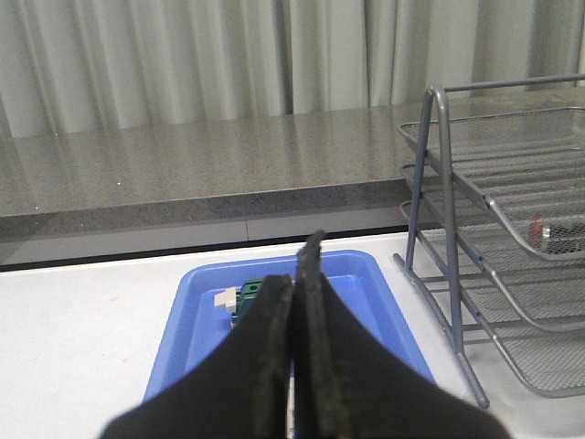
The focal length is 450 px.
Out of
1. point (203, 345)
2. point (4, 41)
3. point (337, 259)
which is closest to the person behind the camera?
point (203, 345)

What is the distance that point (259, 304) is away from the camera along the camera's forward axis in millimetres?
101

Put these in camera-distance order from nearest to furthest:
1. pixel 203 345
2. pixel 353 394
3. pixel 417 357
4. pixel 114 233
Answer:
pixel 353 394, pixel 417 357, pixel 203 345, pixel 114 233

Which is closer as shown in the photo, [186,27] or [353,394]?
[353,394]

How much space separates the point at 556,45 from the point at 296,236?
3.162 feet

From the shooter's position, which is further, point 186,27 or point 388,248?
point 186,27

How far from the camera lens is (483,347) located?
0.477 metres

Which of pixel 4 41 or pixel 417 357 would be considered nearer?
pixel 417 357

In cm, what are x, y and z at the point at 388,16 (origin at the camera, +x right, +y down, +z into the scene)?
(24.0, -46.3, 114.5)

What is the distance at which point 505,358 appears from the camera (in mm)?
381

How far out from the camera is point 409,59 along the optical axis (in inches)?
47.41

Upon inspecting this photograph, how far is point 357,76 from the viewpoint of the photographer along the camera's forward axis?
120.6 cm

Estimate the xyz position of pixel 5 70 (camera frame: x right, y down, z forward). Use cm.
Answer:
(-73.9, -32.9, 115.8)

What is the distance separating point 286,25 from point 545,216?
910 mm

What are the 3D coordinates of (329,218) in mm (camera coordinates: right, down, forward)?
(59, 31, 729)

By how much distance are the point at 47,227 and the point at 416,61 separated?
98.2cm

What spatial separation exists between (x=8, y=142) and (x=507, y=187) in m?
1.230

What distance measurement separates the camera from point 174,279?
0.658 meters

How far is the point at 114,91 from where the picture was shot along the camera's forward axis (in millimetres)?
1185

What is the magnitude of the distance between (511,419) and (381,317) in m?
0.161

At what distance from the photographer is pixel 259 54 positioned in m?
1.175

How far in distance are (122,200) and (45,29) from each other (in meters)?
0.695

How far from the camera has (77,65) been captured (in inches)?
46.88
